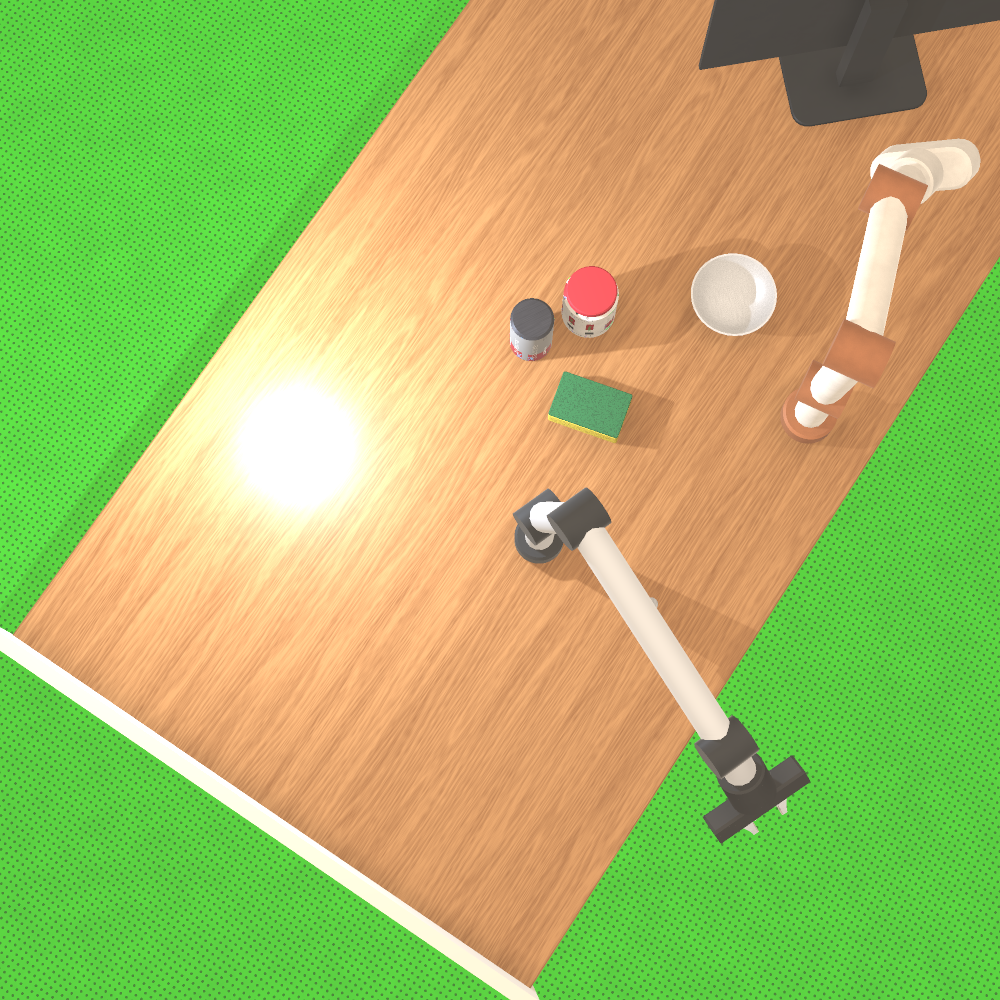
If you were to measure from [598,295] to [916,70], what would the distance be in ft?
2.196

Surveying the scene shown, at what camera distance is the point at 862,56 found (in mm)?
2977

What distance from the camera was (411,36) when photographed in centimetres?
412.0

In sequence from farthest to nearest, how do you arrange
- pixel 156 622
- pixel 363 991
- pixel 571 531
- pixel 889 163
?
pixel 363 991
pixel 156 622
pixel 889 163
pixel 571 531

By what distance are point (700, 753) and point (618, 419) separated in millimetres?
626

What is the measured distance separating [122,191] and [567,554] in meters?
1.601

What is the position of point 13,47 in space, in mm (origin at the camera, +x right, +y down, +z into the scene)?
(-1036, -963, 4112)

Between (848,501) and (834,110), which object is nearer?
(834,110)

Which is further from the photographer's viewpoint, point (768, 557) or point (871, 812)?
point (871, 812)

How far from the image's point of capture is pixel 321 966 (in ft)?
12.240

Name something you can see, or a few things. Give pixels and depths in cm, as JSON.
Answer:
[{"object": "bowl", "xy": [733, 294], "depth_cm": 301.7}, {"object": "jar", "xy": [590, 301], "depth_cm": 289.7}]

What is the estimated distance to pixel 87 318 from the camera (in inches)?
157.16

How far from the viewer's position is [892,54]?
10.147 ft

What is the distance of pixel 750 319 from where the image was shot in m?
3.003

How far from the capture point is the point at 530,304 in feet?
9.481

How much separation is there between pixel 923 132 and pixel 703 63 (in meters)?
0.390

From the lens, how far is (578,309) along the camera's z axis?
2894 millimetres

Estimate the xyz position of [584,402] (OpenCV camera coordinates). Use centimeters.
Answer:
(12.9, -14.9, 294.5)
